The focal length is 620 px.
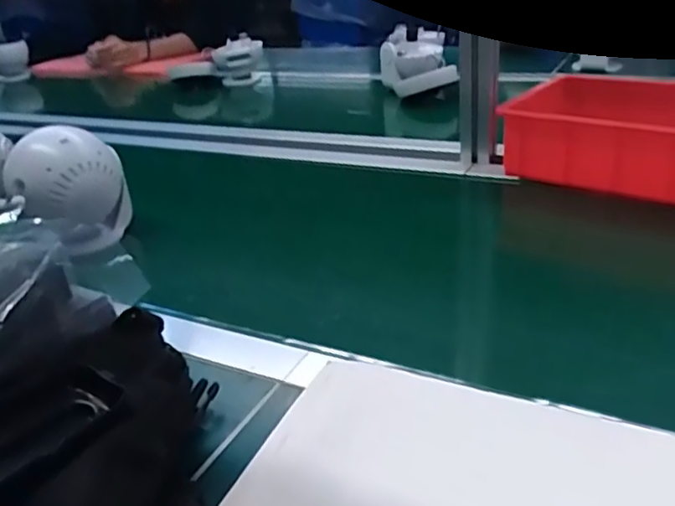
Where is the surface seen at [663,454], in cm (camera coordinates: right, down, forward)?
(19.0, 11.8, 36.3)

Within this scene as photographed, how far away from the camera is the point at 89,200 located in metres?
0.658

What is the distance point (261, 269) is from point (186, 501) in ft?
1.726

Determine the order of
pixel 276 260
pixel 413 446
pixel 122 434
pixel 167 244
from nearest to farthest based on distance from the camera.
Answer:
pixel 122 434
pixel 413 446
pixel 167 244
pixel 276 260

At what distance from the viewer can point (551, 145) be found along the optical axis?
70.2 centimetres

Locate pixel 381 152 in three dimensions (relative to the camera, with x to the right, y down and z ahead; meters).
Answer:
(0.070, -0.160, 0.993)

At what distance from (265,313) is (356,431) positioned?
457 millimetres

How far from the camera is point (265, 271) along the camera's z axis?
872 millimetres

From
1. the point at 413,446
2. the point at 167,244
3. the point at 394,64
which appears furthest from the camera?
the point at 394,64

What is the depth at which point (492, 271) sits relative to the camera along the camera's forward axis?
3.139 ft

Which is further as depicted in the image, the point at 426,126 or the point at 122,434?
the point at 426,126

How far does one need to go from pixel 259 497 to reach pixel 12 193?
43.9cm

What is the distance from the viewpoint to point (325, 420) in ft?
1.347

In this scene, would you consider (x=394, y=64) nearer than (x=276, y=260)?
No

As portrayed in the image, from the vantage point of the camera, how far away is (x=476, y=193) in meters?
0.885

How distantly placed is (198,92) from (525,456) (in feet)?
3.931

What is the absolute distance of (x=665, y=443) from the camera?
37.0 cm

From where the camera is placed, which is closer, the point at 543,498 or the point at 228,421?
the point at 543,498

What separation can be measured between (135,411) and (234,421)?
74 millimetres

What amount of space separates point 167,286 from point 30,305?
1.059ft

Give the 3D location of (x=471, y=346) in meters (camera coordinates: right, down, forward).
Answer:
(0.211, 0.148, 0.983)

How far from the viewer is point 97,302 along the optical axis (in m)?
0.474

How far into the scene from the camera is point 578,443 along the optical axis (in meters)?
0.382
